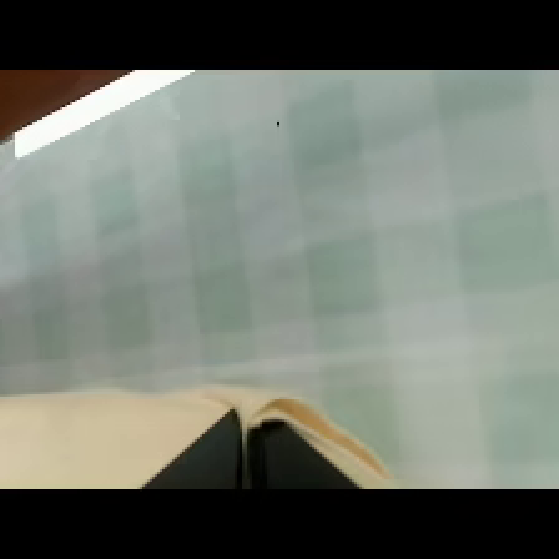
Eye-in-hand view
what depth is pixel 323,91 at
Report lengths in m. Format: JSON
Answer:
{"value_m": 0.31}
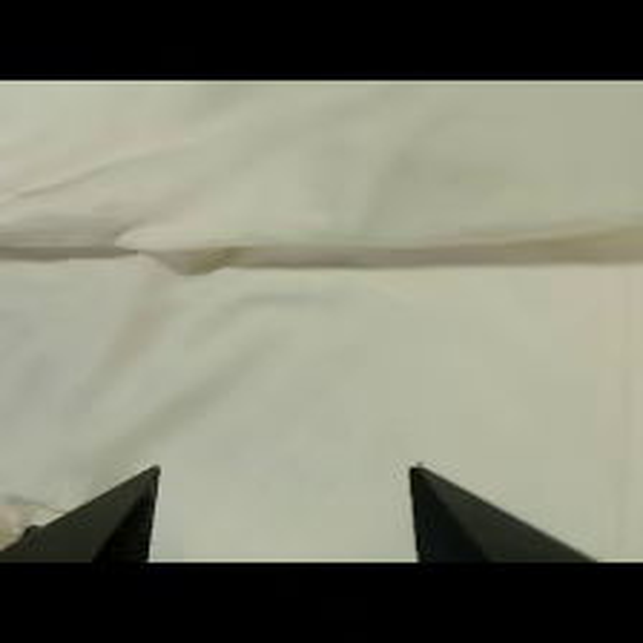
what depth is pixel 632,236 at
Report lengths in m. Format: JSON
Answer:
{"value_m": 0.21}
